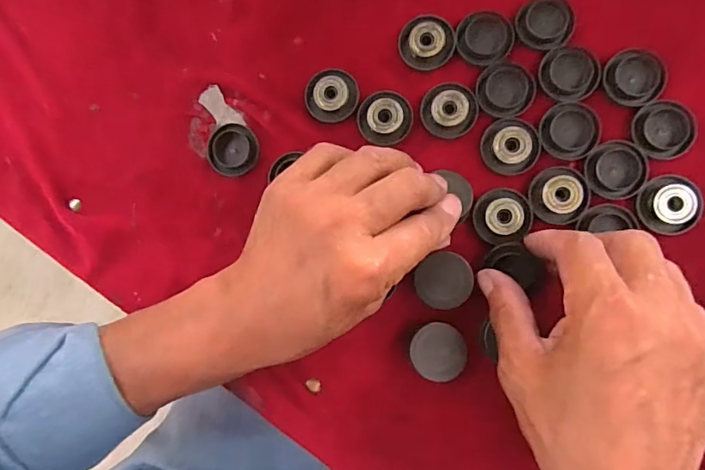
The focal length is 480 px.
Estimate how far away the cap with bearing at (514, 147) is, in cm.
28.0
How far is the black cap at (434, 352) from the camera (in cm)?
28.1
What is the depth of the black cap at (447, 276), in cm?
27.8
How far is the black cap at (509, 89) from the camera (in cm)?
28.4
